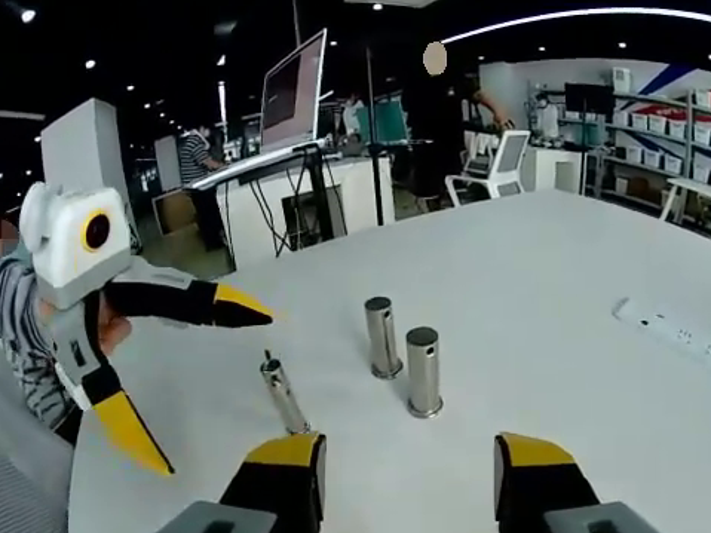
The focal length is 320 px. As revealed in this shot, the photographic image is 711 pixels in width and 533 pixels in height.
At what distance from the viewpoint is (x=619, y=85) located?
2988 millimetres

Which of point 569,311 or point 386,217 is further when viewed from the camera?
point 386,217

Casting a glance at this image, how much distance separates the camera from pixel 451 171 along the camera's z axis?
2.16m

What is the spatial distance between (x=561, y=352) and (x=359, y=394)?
179mm

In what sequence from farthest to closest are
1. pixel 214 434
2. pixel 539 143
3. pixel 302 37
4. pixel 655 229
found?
1. pixel 539 143
2. pixel 302 37
3. pixel 655 229
4. pixel 214 434

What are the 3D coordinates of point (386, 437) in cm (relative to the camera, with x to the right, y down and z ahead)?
(1.9, 11.3, 18.6)

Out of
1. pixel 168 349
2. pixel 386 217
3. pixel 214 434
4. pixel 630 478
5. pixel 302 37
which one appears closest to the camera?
pixel 630 478

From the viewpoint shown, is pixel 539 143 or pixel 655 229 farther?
pixel 539 143

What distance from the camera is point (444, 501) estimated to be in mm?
135

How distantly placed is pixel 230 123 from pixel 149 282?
5.00 metres

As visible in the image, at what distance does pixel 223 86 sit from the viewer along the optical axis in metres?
4.02

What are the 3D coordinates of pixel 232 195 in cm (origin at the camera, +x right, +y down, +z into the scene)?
(-78.4, -46.0, 185.7)

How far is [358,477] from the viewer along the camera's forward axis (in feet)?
0.53

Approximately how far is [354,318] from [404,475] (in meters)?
0.19

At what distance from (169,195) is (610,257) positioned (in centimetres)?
526.8

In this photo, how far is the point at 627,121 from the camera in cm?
316.9

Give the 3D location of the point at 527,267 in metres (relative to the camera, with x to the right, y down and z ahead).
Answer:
(0.230, -0.002, 0.379)

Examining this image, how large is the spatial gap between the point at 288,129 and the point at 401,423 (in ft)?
2.09

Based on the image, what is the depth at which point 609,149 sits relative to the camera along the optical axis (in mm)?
3645

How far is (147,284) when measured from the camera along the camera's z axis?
197mm

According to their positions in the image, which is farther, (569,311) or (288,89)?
(288,89)

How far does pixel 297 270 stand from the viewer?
1.542 ft

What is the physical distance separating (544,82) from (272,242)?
5447 millimetres
